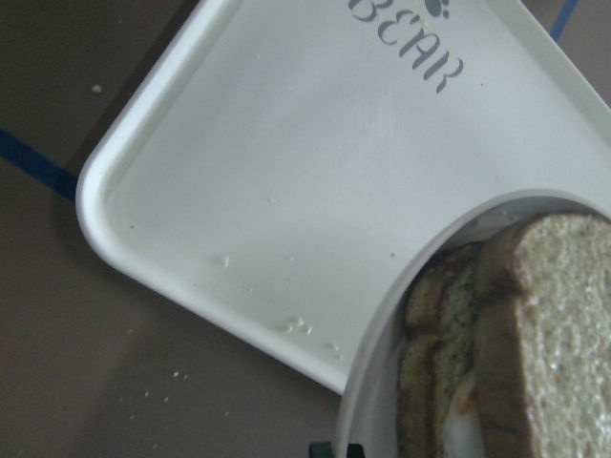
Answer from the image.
1. Assess if the spot at pixel (80, 331) is at a larger distance from the camera than the spot at pixel (252, 403). Write 1 for yes and 0 for no.
0
2. camera to the spot at pixel (356, 60) distance pls
Use cm. Use a full sentence.
The spot at pixel (356, 60) lies at roughly 25.2 cm from the camera.
3. how far apart the spot at pixel (356, 60) and the spot at pixel (168, 153)
Use cm. Use a full sentence.
The straight-line distance between the spot at pixel (356, 60) and the spot at pixel (168, 153) is 11.9 cm.
4. Need depth of the spot at pixel (488, 322) from the camera. Use cm. Use a full sentence.
In camera coordinates, the spot at pixel (488, 322) has a depth of 15.3 cm.
5. please estimate depth for the spot at pixel (30, 129)
Use cm. Use a full sentence.
The estimated depth of the spot at pixel (30, 129) from the camera is 18.9 cm.
6. Is the separation between the spot at pixel (168, 153) and the camera under 40 cm? Write 1 for yes and 0 for no.
1
